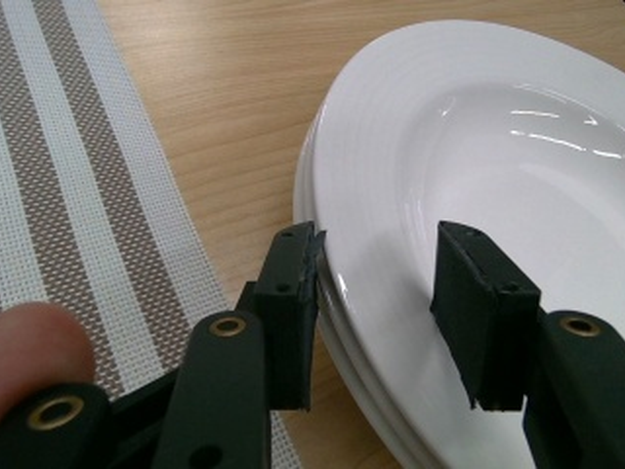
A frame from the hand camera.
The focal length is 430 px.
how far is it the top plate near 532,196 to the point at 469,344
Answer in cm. ~13.1 cm
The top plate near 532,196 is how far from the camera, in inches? ~7.1 in
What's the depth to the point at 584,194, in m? ~0.188 m
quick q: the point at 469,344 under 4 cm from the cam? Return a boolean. false
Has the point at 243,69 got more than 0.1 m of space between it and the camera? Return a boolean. true
